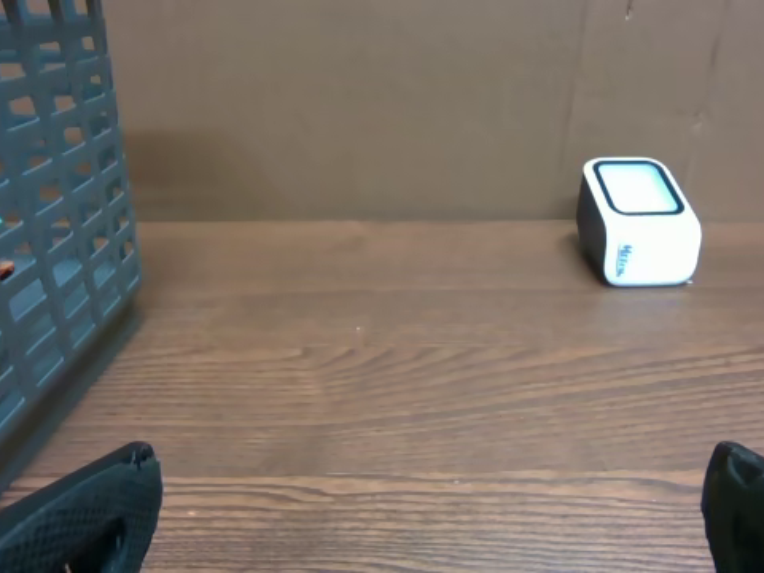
I'm aiming for the small white barcode scanner: left or right from here? The answer is right.
The small white barcode scanner: still ahead of the fingertips after they advance 200mm in the direction they face? Answer yes or no. yes
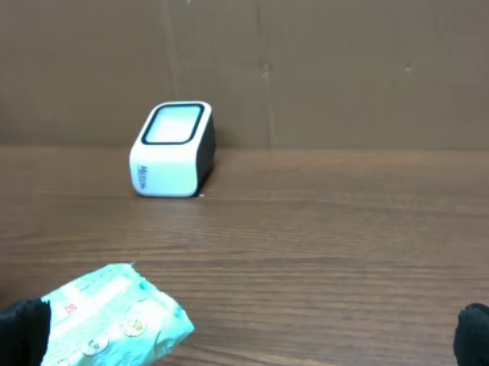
I'm aiming for the small white barcode scanner: left or right from here? The answer is left.
The pale green packet: still ahead of the fingertips after they advance 57mm in the direction they face? Answer yes or no. yes
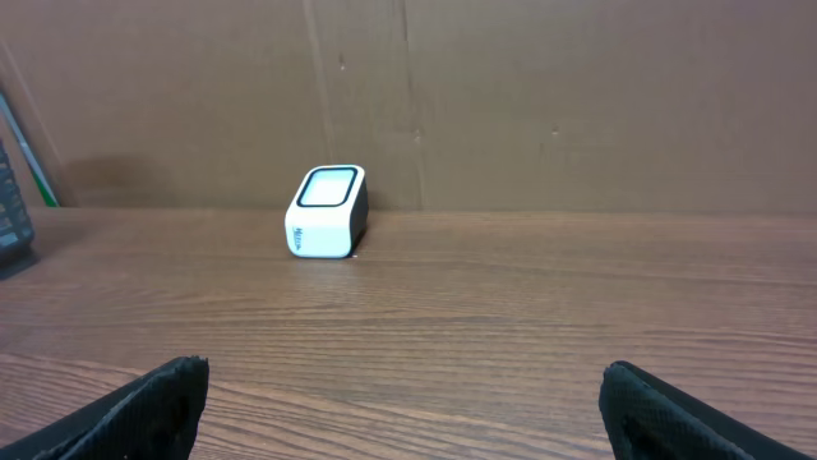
I'm aiming for the small white barcode scanner: left or right from here? The answer is left.
The small white barcode scanner: still ahead of the fingertips after they advance 200mm in the direction they face? Answer yes or no. yes
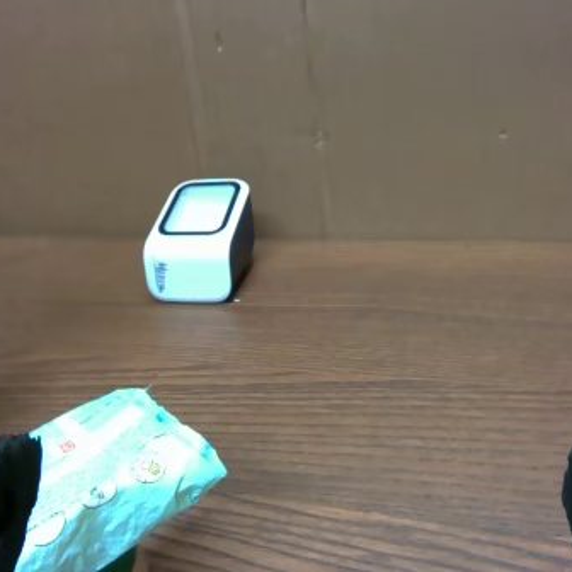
I'm aiming for the small white barcode scanner: left or right from here? The answer is left.
The pale green packet: still ahead of the fingertips after they advance 60mm in the direction they face? Answer yes or no. yes
